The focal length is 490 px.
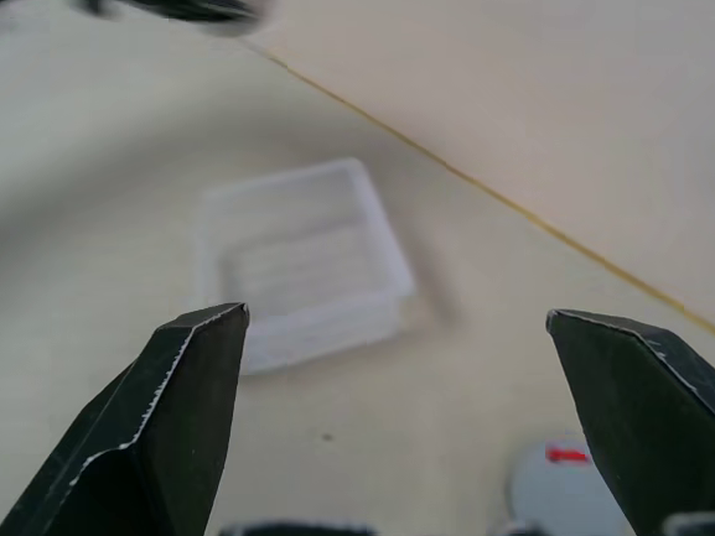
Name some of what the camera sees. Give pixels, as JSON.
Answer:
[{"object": "lid", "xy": [563, 489]}]

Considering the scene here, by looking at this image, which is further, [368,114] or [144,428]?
[368,114]

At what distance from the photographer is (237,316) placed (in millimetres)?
97

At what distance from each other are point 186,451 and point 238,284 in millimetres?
239

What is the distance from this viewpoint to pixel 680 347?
71 millimetres

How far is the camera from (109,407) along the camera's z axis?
6.2 cm

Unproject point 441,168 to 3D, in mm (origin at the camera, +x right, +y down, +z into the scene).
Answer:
(61, -72, 355)

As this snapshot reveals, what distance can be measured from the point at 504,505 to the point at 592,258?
15.9 centimetres

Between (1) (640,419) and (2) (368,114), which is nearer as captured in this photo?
(1) (640,419)

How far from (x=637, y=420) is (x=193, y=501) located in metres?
0.067

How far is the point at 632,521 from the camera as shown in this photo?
7.5 cm

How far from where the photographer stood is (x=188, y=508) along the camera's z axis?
6.8 cm

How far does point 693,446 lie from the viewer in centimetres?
6.2

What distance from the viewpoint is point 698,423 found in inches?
2.42

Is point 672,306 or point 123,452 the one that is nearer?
point 123,452

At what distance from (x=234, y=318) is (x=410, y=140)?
0.315 m

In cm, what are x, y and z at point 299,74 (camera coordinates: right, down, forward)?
(-5.5, -18.4, 46.9)

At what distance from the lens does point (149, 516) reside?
0.200 feet
